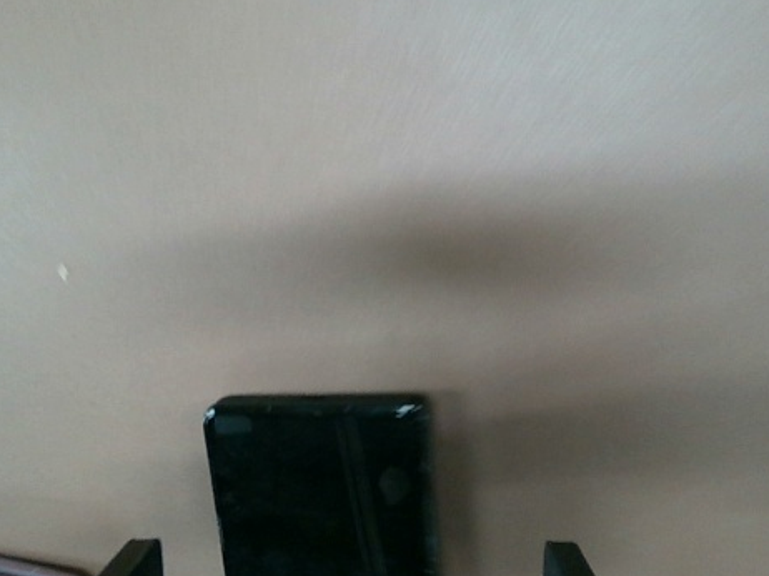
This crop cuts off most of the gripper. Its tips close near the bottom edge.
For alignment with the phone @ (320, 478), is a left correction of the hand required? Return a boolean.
True
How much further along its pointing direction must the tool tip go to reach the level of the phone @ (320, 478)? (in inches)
Approx. 1.3 in
